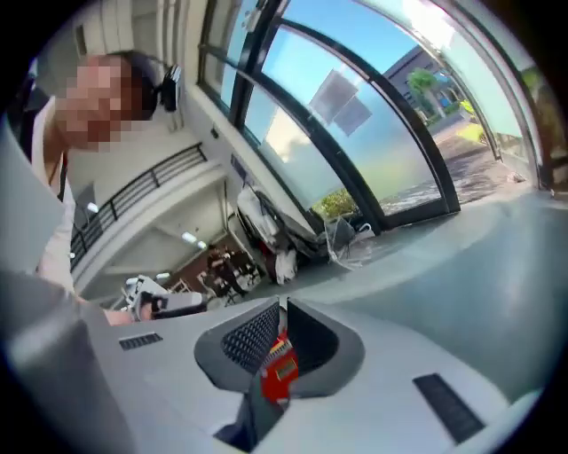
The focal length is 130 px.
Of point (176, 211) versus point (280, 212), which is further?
point (176, 211)

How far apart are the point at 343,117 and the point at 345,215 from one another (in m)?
1.141

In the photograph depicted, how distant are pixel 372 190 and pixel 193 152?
3905mm

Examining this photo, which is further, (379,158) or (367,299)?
(379,158)

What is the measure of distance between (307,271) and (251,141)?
2.213m

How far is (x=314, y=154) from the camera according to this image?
1348 millimetres

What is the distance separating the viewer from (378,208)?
3.841 ft

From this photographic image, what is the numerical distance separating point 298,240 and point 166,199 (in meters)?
2.936

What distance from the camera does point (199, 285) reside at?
5.128 metres

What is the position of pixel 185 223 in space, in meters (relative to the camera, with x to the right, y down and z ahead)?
(-2.975, -0.259, 3.474)

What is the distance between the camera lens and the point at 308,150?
53.63 inches

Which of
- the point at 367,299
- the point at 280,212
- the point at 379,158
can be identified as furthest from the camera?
the point at 280,212

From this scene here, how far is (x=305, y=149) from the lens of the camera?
138.3 cm

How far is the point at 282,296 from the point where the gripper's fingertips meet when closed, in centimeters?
163.5

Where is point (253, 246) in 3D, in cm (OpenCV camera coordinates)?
(-60.1, 26.1, 249.8)

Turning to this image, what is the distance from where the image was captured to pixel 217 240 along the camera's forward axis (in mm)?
5456

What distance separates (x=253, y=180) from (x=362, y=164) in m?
1.568

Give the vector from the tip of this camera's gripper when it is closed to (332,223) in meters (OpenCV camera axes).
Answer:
(0.509, -0.144, 1.256)

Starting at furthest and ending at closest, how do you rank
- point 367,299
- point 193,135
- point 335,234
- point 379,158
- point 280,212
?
point 193,135
point 280,212
point 335,234
point 379,158
point 367,299

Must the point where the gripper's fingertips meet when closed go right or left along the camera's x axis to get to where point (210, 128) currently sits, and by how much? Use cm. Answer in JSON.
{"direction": "left", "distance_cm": 140.1}

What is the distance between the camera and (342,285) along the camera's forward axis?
104.3cm

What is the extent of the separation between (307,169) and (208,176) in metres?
2.343

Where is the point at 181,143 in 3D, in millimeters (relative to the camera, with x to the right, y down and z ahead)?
(-2744, -2377, 2618)

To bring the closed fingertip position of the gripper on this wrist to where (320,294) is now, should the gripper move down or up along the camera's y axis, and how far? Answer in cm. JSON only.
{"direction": "down", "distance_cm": 51.3}

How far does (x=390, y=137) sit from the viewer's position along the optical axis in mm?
736

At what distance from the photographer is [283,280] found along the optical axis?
1.879 meters

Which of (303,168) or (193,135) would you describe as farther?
(193,135)
